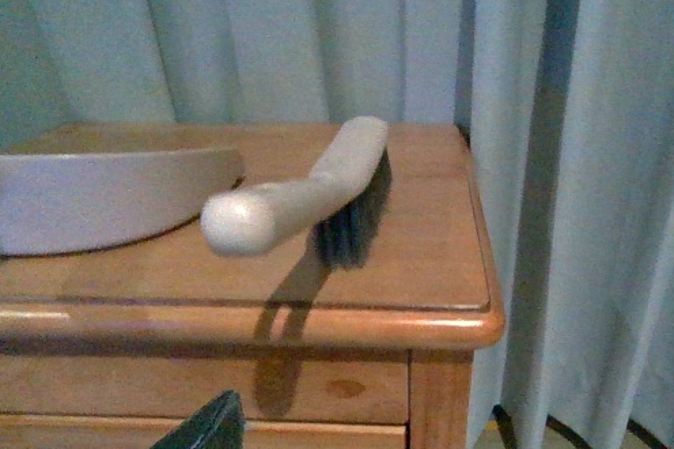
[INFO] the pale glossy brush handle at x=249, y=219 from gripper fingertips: 12 cm
